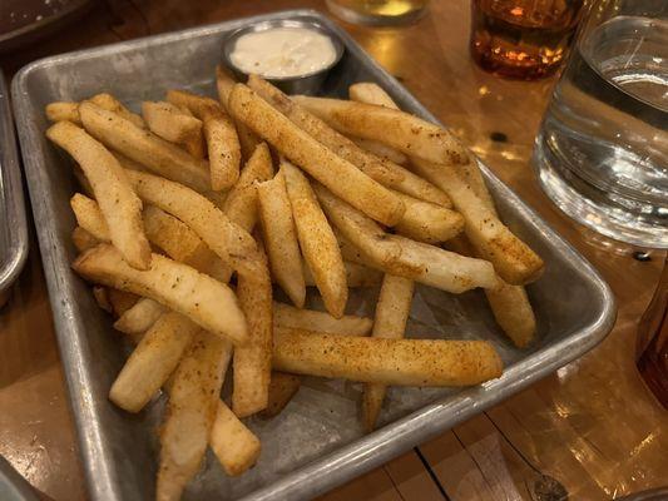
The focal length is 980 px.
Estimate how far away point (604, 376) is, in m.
0.40
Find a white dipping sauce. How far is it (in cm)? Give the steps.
Position in the image: (283, 51)
Endpoints: (229, 55), (335, 50)
Span in the image = √((335 - 229)² + (55 - 50)²) = 106 px
Actual span ≈ 5.6 cm
Depth = focal length × actual span / span in the image = 980 × 5.6 / 106 = 51.8 cm
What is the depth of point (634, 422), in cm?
38.9
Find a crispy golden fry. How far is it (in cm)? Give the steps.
Position in the image: (386, 360)
Endpoints: (273, 352), (501, 367)
Span in the image = √((501 - 273)² + (367 - 352)²) = 228 px
Actual span ≈ 8.3 cm
Depth = focal length × actual span / span in the image = 980 × 8.3 / 228 = 35.7 cm
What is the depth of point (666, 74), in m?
0.46
